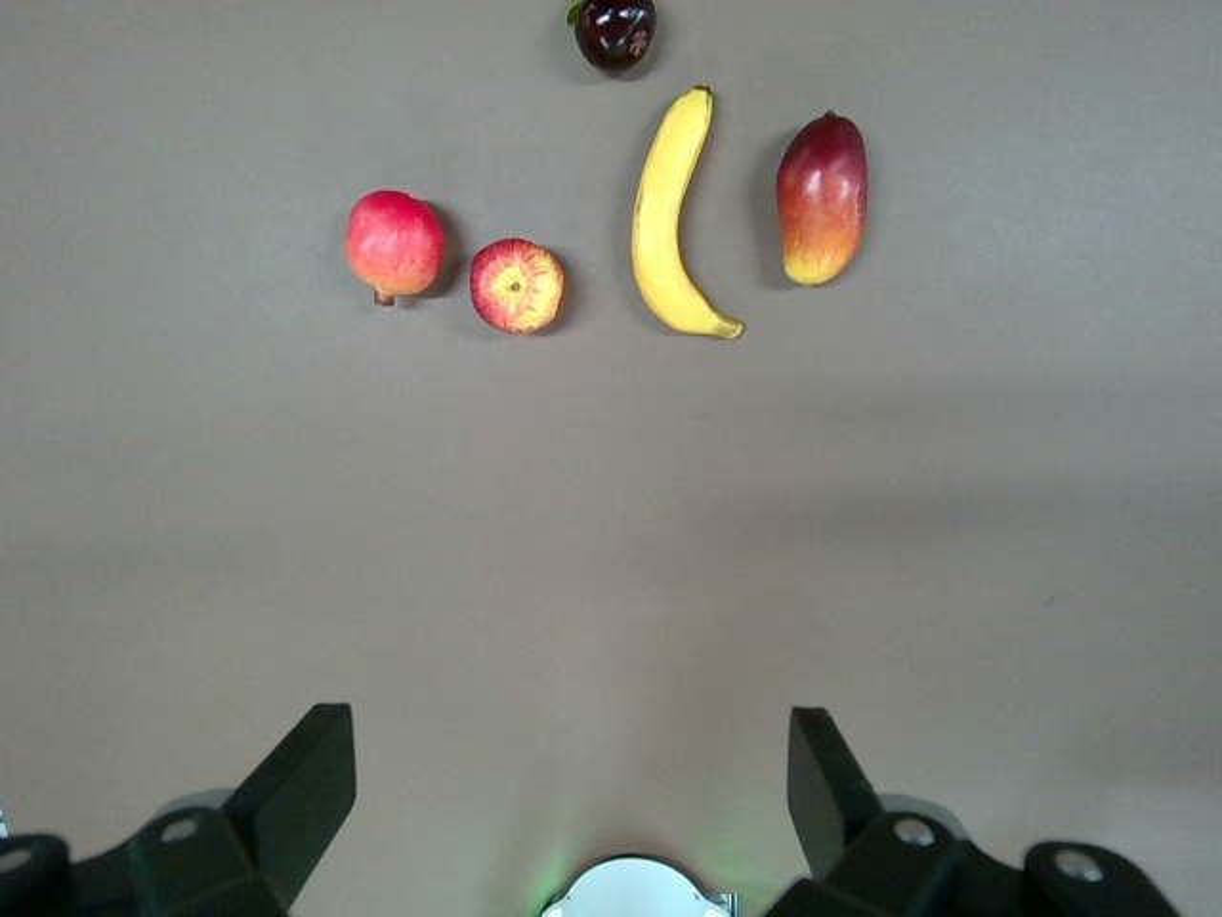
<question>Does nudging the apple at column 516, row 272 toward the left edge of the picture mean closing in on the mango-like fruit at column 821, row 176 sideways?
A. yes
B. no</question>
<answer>B</answer>
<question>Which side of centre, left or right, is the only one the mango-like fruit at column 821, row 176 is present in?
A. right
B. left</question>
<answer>A</answer>
